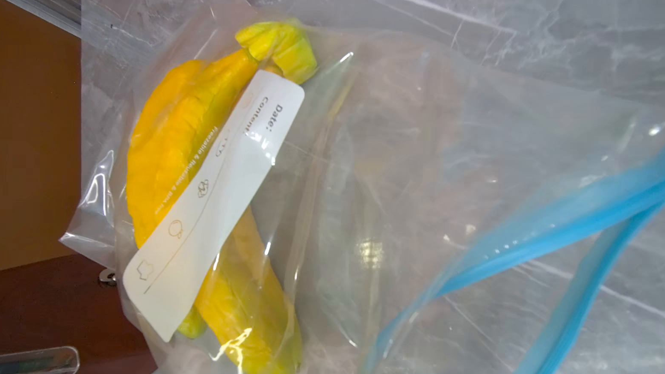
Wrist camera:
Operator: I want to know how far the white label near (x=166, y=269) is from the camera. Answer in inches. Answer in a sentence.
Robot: In this image, the depth of the white label near (x=166, y=269) is roughly 6.5 in.
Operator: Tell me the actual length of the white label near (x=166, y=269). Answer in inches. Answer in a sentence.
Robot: The length of the white label near (x=166, y=269) is about 5.9 in.
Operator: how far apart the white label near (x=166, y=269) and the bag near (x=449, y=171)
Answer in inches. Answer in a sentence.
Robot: The real-world distance between the white label near (x=166, y=269) and the bag near (x=449, y=171) is approximately 6.8 in.
